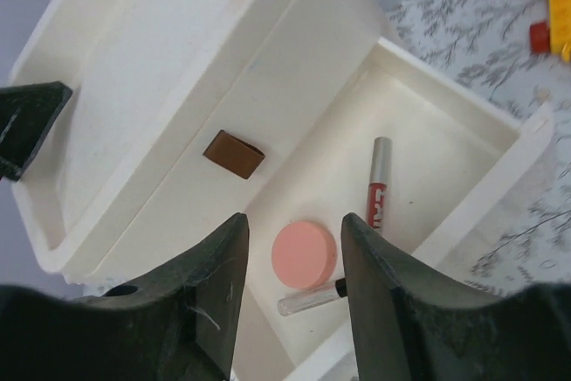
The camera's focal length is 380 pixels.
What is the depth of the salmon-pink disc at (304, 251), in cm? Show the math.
True size ≈ 5.4 cm
Endpoints: (304, 221), (304, 288)
Size in the image = 288 - 221 = 67 px
Distance = focal length × true size / size in the image = 380 × 5.4 / 67 = 30.6 cm
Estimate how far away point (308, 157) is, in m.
0.33
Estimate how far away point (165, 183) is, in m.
0.23
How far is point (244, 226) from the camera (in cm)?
13.4
